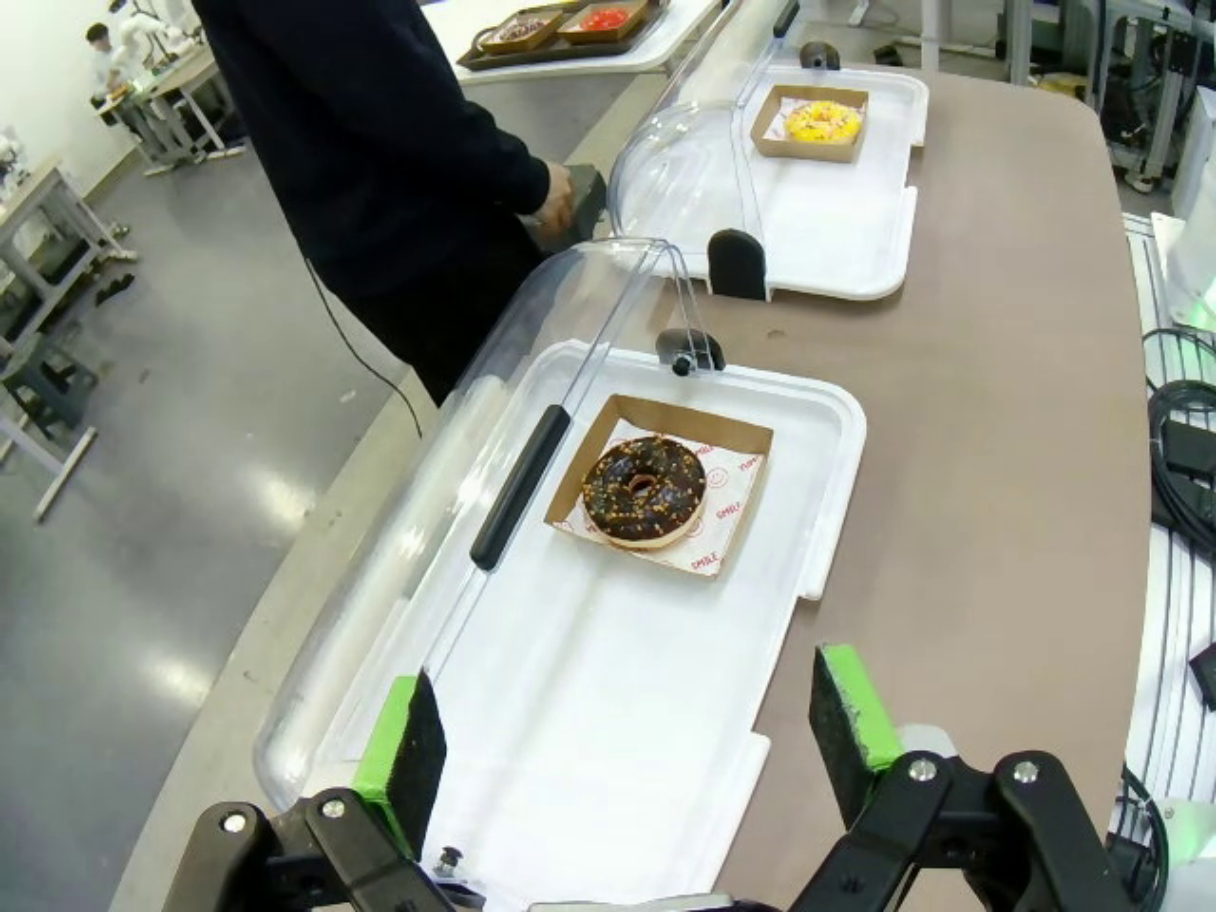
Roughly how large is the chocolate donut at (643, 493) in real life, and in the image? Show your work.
Actual size ≈ 9.4 cm
Edges: (602, 534), (687, 449)
Size in pixels = sqrt((687 - 602)^2 + (534 - 449)^2) = 120 px
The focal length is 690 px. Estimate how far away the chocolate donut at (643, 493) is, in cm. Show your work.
Distance = focal length * actual size / size in pixels = 690 * 9.4 / 120 = 54.0 cm
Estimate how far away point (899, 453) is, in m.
0.51
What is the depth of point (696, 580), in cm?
49.1
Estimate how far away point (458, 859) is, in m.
0.39
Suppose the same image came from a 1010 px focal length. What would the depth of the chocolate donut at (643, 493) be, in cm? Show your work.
Distance = focal length * actual size / size in pixels = 1010 * 9.4 / 120 = 79.1 cm
